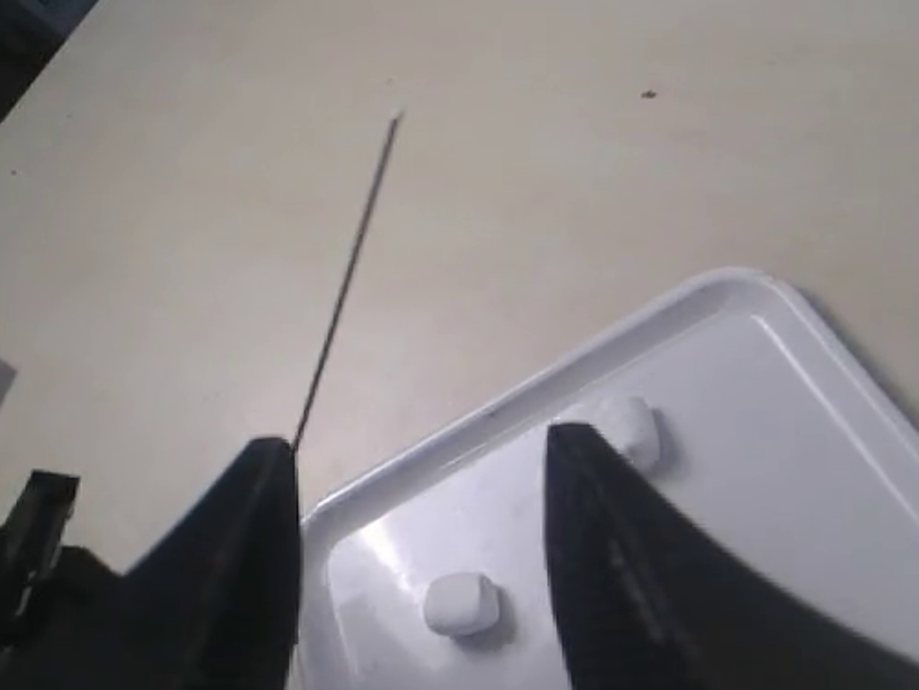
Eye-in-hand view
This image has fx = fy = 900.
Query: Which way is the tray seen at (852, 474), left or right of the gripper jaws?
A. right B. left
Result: A
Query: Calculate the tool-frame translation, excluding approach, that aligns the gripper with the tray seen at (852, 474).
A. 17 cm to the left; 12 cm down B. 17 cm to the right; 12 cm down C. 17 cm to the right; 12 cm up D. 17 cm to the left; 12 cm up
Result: B
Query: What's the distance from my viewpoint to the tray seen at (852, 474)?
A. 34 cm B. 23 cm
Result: A
